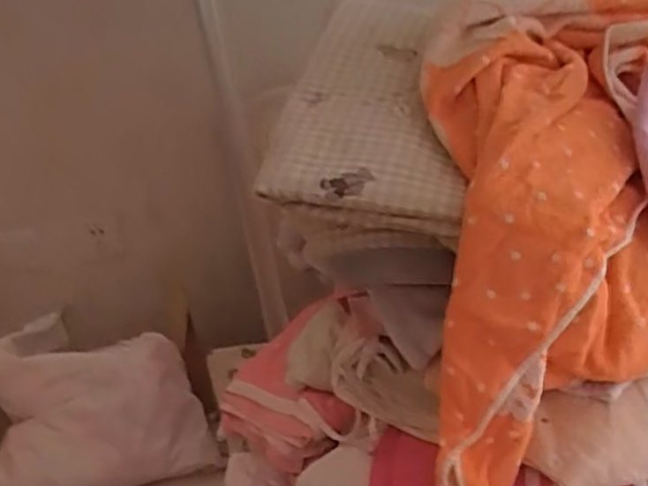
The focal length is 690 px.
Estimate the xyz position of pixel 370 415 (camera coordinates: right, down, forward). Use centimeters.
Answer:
(5.8, 21.6, 85.0)

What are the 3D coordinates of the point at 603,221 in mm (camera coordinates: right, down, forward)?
(279, -21, 668)

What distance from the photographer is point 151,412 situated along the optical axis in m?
1.10

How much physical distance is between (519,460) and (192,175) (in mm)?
749

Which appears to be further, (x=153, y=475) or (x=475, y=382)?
(x=153, y=475)

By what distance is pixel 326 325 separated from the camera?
36.09 inches

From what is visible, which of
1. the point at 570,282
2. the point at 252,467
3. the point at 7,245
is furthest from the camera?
the point at 7,245

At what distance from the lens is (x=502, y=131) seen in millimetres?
687

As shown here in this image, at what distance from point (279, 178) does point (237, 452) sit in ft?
1.75

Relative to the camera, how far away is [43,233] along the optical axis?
1342 millimetres

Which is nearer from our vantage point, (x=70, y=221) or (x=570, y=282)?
(x=570, y=282)

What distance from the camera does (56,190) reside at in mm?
1319

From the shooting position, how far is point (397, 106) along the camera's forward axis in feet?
2.47

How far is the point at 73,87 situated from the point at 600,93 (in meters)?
0.88

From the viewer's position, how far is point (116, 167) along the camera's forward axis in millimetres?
1305

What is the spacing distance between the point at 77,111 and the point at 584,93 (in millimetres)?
884

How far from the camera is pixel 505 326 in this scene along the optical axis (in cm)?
64.5

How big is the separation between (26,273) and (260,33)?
727mm

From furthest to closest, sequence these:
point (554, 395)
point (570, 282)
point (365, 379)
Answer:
point (365, 379) → point (554, 395) → point (570, 282)

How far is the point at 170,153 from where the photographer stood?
1.22m

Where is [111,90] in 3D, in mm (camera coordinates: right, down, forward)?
(-361, -260, 1220)

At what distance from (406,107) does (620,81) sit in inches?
11.48

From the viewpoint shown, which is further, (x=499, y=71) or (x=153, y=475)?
(x=153, y=475)
